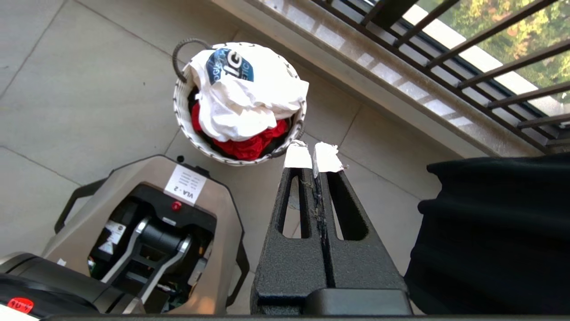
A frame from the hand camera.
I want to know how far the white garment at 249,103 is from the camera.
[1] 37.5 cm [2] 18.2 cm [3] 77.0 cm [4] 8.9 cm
3

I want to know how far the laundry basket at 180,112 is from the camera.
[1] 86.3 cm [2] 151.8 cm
1

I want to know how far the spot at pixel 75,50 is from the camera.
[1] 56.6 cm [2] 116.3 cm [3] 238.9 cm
2

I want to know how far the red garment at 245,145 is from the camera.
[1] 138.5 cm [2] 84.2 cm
2

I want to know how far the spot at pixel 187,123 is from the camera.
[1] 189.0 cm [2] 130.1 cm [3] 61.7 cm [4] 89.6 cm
4

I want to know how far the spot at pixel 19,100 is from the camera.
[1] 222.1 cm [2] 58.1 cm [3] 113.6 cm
3

